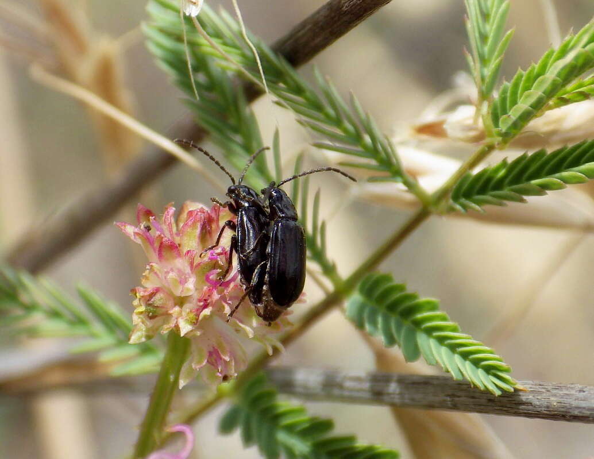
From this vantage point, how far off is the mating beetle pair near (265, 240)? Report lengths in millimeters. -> The camera is 56 millimeters from the mating beetle pair near (265, 240).
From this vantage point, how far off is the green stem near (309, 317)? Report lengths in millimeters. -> The camera is 55 millimeters from the green stem near (309, 317).
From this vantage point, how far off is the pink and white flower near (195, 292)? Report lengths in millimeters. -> The camera is 45 millimeters from the pink and white flower near (195, 292).
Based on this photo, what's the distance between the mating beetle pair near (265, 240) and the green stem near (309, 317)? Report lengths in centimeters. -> Just about 0.6 centimeters.
